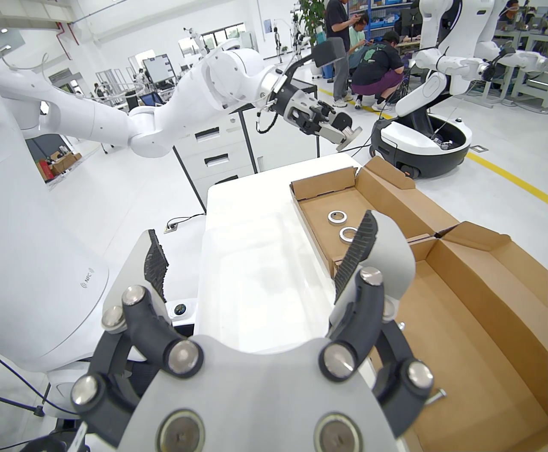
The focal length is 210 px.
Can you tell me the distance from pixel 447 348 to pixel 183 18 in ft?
23.896

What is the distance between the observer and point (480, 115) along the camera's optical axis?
7.307 feet

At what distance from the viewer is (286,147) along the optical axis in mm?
1093

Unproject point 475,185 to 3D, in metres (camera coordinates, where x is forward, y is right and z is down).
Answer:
(1.457, 1.626, -0.240)

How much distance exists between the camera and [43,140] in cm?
297.3

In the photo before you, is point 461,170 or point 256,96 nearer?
point 256,96

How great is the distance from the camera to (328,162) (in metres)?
0.829

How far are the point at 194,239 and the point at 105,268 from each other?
3.929ft

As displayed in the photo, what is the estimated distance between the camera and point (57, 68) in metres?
4.797

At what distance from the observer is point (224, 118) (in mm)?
955

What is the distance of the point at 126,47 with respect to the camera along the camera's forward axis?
16.511 ft

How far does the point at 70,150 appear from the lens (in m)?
3.549

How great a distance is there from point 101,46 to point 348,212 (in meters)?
7.523

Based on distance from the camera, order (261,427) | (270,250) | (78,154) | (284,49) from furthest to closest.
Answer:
(284,49)
(78,154)
(270,250)
(261,427)

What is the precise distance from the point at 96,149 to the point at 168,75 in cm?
247.0

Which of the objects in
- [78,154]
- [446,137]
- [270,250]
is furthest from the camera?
[78,154]

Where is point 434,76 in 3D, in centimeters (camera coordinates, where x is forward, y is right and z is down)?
(127.1, 115.3, -94.1)

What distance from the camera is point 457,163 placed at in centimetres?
152.8

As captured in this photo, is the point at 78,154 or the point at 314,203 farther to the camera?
the point at 78,154

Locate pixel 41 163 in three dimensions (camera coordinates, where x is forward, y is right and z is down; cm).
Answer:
(285.7, -322.5, -77.6)

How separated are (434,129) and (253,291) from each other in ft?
6.822

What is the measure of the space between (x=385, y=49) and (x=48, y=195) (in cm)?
361.8

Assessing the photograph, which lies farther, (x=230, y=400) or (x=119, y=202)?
(x=119, y=202)
